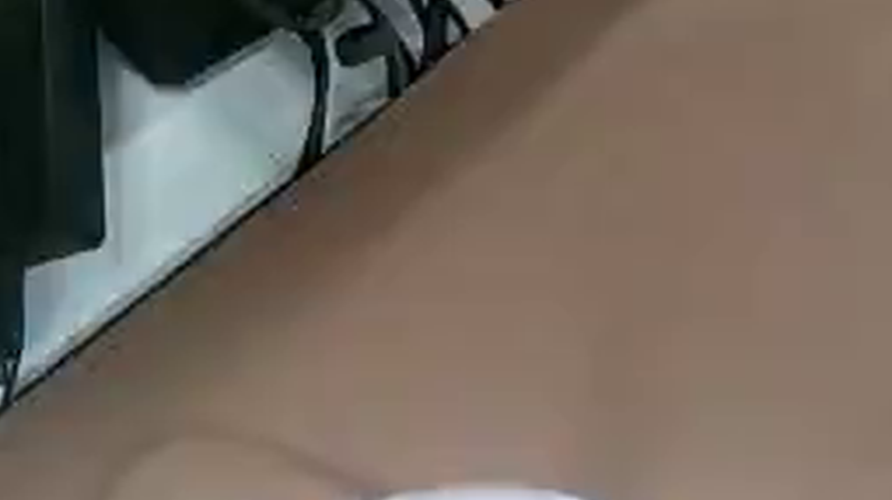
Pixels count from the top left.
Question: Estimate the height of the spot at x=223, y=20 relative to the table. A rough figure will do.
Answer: 2 cm

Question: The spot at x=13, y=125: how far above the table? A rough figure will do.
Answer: 5 cm

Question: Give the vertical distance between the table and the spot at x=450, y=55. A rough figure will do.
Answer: 0 cm

